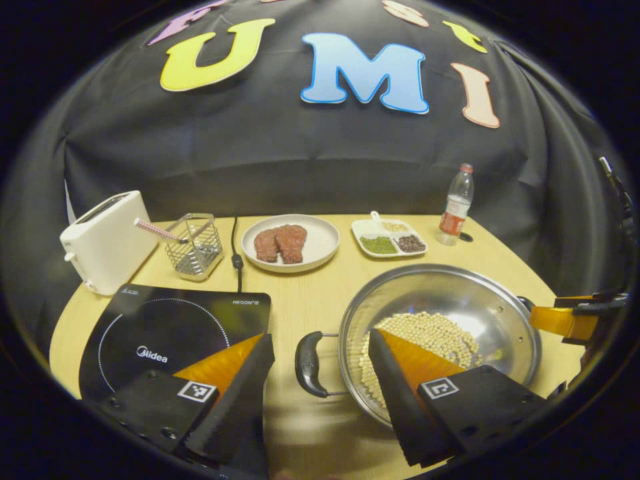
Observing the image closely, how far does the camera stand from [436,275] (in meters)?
0.297

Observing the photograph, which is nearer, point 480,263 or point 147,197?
point 480,263

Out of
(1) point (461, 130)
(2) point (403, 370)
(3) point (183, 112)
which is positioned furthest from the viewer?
(1) point (461, 130)

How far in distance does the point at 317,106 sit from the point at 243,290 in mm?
544

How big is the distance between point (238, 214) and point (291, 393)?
571 mm

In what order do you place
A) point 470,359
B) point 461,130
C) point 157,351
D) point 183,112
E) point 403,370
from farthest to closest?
point 461,130 → point 183,112 → point 470,359 → point 157,351 → point 403,370

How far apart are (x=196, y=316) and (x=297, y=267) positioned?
21.1cm

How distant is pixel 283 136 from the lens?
1.667 feet

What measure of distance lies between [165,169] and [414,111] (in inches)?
30.81

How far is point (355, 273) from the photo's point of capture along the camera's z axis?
421 millimetres

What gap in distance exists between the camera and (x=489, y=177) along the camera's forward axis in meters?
0.586

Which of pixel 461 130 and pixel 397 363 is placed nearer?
pixel 397 363

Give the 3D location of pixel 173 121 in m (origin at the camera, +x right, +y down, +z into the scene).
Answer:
(-0.423, -0.397, 0.415)

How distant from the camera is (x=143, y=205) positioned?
1.337 feet

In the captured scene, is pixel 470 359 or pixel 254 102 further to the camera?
pixel 254 102

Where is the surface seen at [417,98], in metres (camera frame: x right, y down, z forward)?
(0.298, -0.488, 0.454)

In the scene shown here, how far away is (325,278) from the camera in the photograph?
0.406 meters

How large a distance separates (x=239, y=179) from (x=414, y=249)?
516 mm

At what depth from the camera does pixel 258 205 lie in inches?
24.22

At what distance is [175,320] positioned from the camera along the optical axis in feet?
0.736

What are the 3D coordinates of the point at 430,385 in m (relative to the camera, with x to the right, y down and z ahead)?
(0.051, 0.074, 0.064)

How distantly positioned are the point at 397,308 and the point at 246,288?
27.0 cm

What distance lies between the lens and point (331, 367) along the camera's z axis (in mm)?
239
